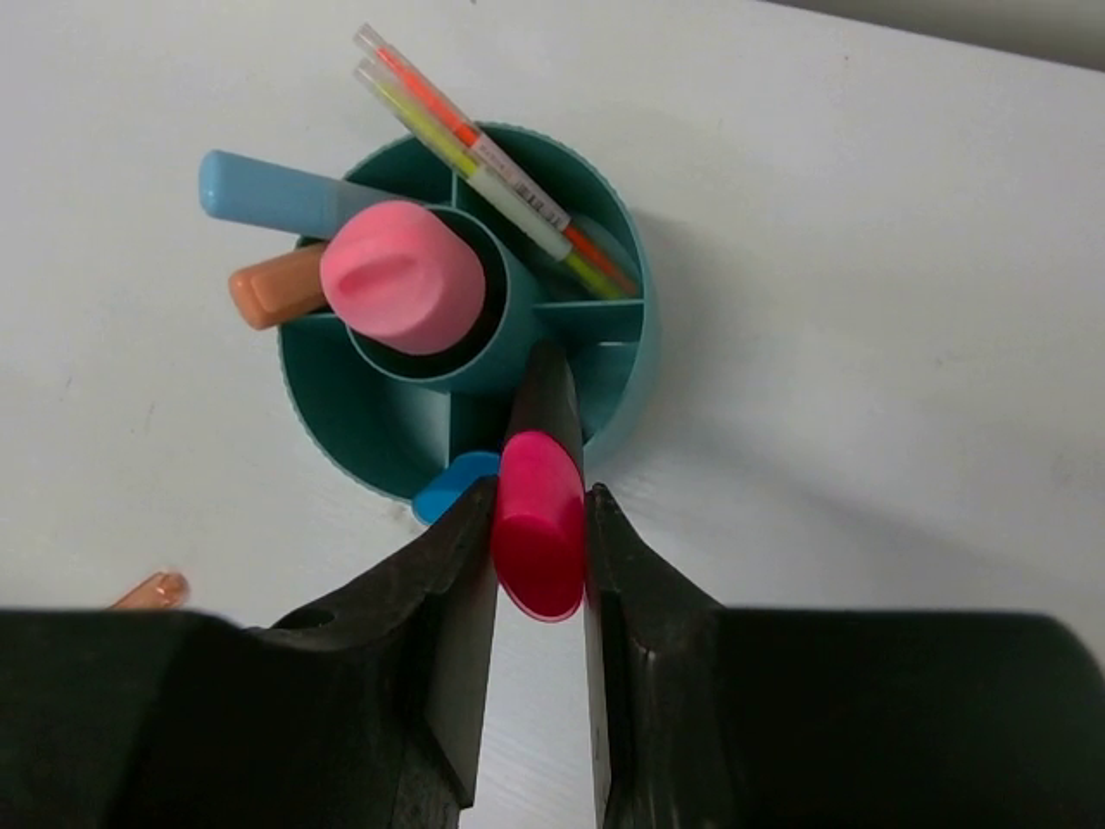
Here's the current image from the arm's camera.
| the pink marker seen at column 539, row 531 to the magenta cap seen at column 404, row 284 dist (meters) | 0.098 |
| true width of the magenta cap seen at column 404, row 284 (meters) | 0.048 |
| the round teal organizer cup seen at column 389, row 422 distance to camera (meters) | 0.327 |
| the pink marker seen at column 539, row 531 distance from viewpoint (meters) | 0.125 |
